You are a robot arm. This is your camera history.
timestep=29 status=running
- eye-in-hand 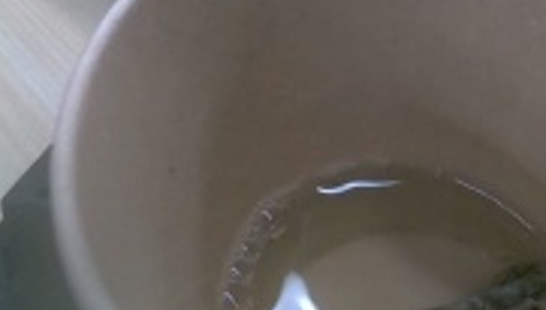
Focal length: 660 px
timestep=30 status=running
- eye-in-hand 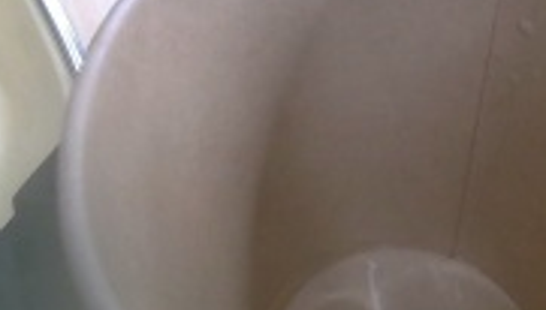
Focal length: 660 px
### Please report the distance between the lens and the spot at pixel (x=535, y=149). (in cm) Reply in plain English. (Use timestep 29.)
The camera is 12.5 centimetres from the spot at pixel (x=535, y=149).

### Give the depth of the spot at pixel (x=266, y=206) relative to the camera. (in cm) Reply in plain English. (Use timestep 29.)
The spot at pixel (x=266, y=206) sits about 14.6 centimetres away.

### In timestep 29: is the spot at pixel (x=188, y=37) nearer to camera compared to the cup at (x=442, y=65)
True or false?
true

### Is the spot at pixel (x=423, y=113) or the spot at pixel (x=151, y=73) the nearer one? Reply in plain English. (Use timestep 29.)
Going with the spot at pixel (x=151, y=73).

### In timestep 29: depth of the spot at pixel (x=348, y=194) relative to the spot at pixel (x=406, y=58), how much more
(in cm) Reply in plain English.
3.1 centimetres behind.

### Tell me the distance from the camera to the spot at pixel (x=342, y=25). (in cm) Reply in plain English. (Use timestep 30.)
That's 10.9 centimetres.

